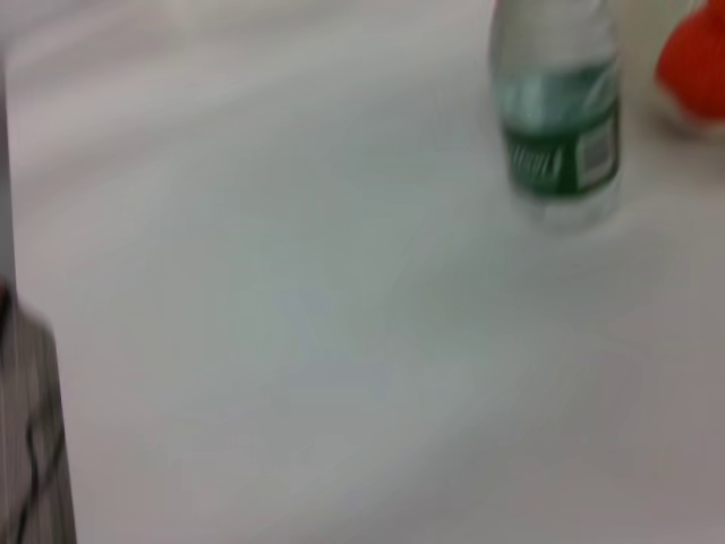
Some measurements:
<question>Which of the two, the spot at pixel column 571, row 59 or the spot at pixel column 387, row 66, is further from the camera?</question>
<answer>the spot at pixel column 387, row 66</answer>
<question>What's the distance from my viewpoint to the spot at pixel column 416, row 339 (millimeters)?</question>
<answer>360 millimeters</answer>
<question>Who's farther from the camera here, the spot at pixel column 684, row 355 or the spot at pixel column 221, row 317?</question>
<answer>the spot at pixel column 221, row 317</answer>
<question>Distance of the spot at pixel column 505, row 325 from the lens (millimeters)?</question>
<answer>351 millimeters</answer>
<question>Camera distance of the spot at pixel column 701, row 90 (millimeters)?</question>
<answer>364 millimeters</answer>
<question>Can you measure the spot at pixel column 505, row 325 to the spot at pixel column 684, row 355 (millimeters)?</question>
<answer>83 millimeters</answer>
